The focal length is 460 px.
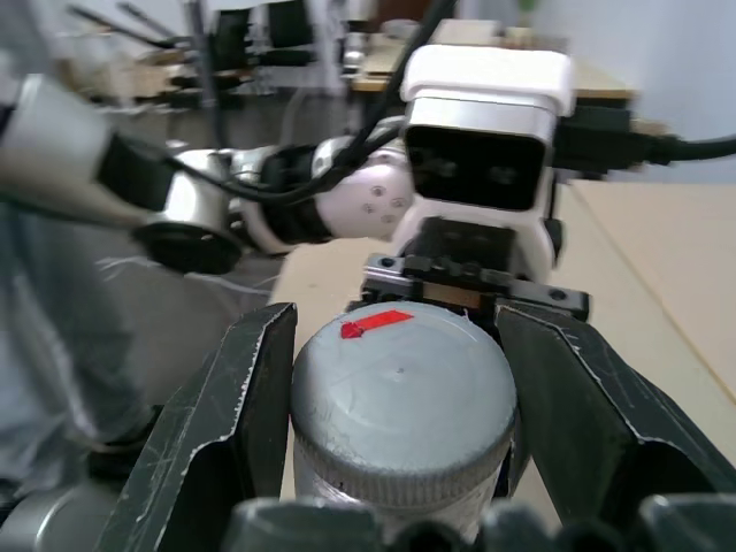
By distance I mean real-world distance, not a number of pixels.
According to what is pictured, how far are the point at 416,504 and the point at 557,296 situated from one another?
9.3 centimetres

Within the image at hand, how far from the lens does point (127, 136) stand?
26.1 centimetres

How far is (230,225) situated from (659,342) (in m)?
0.365

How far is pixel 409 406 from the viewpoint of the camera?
0.273 ft

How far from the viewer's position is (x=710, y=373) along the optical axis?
358mm

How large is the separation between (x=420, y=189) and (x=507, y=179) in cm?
2.9

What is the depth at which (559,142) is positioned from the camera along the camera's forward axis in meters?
0.141

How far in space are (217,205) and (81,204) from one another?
74mm

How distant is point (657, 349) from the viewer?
0.382 m

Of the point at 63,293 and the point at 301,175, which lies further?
the point at 63,293

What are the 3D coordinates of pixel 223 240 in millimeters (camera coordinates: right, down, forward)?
(-88, -22, 285)

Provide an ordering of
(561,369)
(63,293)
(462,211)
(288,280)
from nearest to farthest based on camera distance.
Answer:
(561,369) < (462,211) < (288,280) < (63,293)

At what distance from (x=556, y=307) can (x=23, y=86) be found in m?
0.268

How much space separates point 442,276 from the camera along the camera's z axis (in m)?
0.148

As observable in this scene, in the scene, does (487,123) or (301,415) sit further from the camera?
(487,123)

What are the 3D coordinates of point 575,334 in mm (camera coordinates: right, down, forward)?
(37, 10, 79)

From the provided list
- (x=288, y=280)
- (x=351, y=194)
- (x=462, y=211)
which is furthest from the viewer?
(x=288, y=280)

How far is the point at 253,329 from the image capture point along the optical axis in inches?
3.30

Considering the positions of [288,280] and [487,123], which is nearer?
[487,123]

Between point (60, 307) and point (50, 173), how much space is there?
2.559 ft

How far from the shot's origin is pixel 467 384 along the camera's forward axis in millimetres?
88

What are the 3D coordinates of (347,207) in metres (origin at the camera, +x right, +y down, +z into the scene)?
(-0.009, -0.039, 0.263)

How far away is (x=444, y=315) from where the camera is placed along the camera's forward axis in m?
0.104
